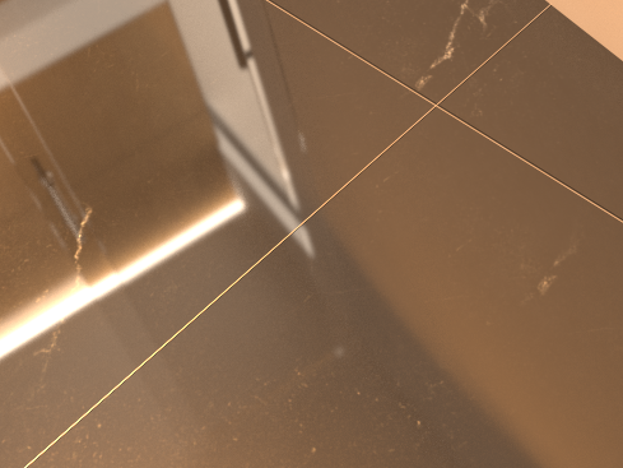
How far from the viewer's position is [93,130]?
221cm

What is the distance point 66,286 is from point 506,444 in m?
0.82

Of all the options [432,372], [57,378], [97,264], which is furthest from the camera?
[97,264]

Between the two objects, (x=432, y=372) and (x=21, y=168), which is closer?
(x=432, y=372)

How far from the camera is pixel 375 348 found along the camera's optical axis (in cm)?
182

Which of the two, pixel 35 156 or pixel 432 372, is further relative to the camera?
pixel 35 156

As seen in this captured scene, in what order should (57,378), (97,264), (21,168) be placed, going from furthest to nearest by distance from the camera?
1. (21,168)
2. (97,264)
3. (57,378)

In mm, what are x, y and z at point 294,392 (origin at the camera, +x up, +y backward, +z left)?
(-250, -1799, 25)

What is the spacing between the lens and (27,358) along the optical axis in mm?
1927

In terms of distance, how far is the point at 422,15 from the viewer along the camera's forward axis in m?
2.25

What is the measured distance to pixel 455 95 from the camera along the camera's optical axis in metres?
2.11

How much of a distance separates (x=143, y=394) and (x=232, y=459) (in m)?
0.20

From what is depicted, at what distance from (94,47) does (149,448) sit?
93 cm

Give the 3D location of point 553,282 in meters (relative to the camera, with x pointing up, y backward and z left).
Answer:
(-0.08, -1.83, -0.40)

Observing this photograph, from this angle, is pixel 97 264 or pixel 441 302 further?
pixel 97 264

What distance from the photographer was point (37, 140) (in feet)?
7.29

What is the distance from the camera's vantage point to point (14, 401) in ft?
6.18

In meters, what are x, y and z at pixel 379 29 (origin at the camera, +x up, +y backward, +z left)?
(0.41, -2.24, -0.13)

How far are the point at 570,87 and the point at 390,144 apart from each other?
1.16 feet

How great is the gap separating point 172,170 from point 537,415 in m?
0.83

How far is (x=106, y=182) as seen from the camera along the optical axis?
83.8 inches

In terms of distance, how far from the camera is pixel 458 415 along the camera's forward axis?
5.66ft

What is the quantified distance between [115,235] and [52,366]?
270 mm
